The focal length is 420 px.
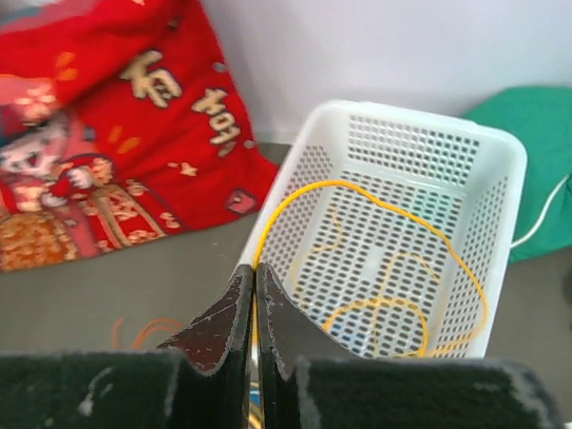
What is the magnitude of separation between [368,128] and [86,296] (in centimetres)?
47.4

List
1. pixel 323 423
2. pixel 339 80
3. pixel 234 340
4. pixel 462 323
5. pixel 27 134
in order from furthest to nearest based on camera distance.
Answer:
pixel 339 80 → pixel 27 134 → pixel 462 323 → pixel 234 340 → pixel 323 423

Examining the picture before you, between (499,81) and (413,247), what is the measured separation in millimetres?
261

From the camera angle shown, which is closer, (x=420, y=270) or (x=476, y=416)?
(x=476, y=416)

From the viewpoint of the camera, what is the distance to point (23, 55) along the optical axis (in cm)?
47.4

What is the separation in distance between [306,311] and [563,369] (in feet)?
1.025

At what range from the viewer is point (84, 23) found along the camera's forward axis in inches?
17.28

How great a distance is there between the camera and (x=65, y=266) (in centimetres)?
62.2

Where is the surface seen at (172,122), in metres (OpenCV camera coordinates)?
(-0.141, -0.114, 0.506)

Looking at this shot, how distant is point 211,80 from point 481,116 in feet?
1.220

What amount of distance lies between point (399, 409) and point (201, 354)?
1.87 inches

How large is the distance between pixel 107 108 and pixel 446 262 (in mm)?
462

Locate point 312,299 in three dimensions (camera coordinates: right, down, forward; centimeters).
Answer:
(3.5, 11.3, 55.0)

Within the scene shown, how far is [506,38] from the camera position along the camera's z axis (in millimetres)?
524

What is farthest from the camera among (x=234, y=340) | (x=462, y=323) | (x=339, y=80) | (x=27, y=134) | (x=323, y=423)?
(x=339, y=80)

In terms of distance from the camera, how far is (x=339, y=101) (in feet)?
1.835

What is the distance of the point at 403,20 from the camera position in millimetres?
520

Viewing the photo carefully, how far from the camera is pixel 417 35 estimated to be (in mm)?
537

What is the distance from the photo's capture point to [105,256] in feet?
2.047

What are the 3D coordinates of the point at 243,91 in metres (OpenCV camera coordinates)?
(-0.069, -0.199, 0.665)

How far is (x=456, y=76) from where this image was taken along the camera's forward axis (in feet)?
1.918

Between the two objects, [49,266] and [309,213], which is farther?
[49,266]

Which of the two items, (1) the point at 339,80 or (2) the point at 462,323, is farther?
(1) the point at 339,80
